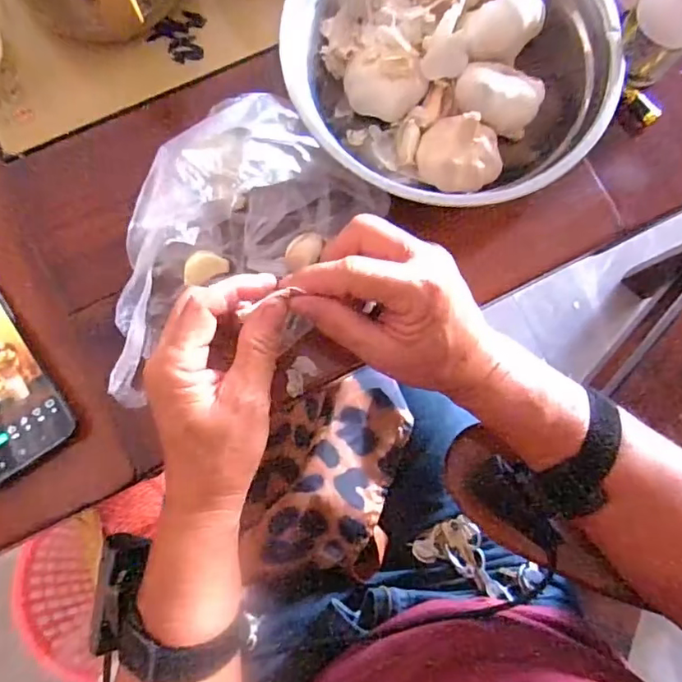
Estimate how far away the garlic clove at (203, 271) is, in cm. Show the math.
Opposite edges: (183, 269), (229, 269)
Physical span ≈ 3.2 cm
Apparent span = 229 − 183 = 46 px
Focal length ≈ 540 px
Depth = focal length × physical span ÷ apparent span = 540 × 3.2 ÷ 46 = 37.6 cm
